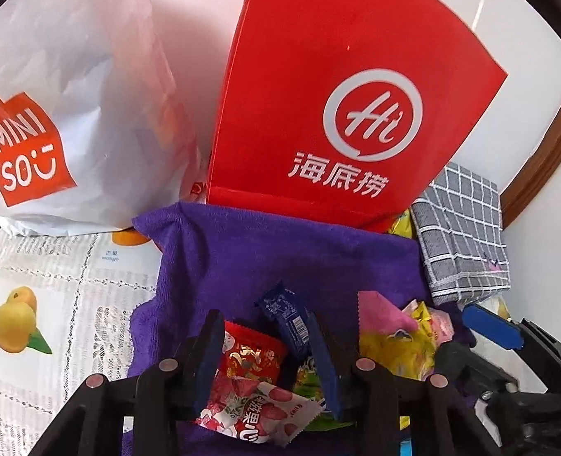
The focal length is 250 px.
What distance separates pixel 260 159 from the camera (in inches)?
7.94

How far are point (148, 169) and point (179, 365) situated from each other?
0.518ft

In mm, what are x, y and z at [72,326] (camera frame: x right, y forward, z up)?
(-169, 142, -76)

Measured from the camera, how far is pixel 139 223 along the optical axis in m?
0.189

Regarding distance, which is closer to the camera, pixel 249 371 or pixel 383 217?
pixel 249 371

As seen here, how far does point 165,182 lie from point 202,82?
0.445 ft

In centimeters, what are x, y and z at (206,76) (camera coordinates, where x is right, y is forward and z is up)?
(-8.0, 24.3, 17.4)

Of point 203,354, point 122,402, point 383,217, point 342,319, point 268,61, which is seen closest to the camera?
point 122,402

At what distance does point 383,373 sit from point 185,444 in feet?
0.427

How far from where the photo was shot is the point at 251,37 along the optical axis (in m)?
0.120

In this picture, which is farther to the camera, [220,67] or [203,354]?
[220,67]

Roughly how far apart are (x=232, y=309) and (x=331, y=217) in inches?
5.41

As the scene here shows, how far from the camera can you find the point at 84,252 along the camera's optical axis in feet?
0.608

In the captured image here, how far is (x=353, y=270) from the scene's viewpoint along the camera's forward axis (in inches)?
10.64

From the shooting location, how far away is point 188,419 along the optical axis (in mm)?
56

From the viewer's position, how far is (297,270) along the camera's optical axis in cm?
24.5

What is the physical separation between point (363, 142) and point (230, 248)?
0.150 metres

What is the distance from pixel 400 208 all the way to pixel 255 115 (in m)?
0.191

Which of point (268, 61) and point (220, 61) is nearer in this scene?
point (268, 61)

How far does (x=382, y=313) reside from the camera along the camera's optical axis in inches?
7.32

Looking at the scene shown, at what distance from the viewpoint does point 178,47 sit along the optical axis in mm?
207

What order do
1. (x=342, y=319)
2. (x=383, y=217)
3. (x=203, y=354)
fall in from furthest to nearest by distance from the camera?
(x=383, y=217) → (x=342, y=319) → (x=203, y=354)

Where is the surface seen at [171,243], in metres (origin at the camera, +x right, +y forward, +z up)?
(-0.086, 0.186, -0.011)
